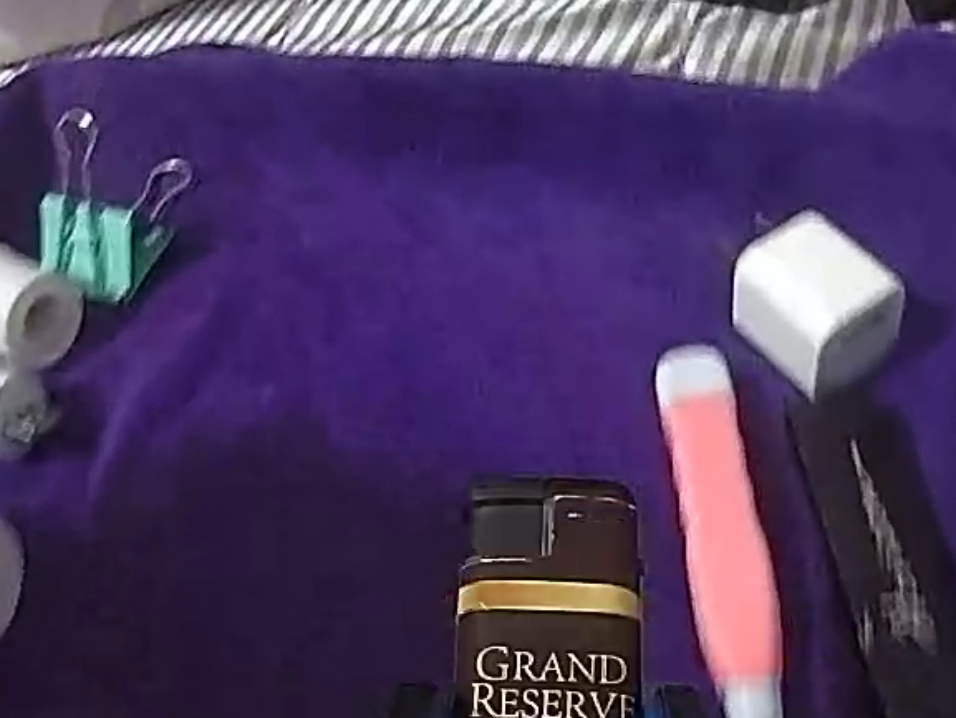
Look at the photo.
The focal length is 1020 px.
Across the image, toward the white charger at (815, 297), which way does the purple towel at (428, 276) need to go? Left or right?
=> right
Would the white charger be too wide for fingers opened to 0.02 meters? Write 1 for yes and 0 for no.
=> 1
